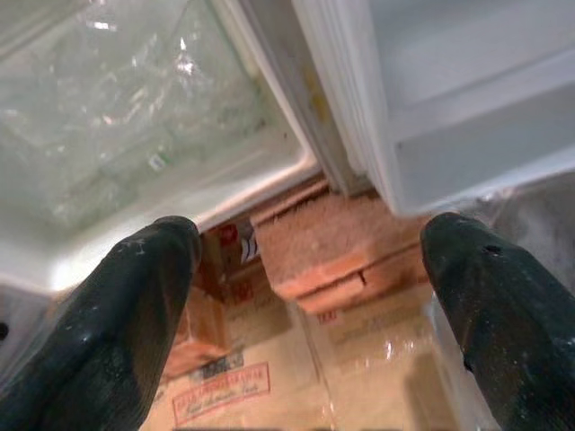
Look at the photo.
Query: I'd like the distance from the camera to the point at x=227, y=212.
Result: 0.473 m
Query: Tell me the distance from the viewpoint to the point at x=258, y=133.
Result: 0.490 m
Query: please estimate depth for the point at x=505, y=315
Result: 0.062 m
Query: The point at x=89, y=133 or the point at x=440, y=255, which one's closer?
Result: the point at x=440, y=255
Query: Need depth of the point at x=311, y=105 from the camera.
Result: 0.305 m
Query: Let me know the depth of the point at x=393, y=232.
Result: 0.421 m
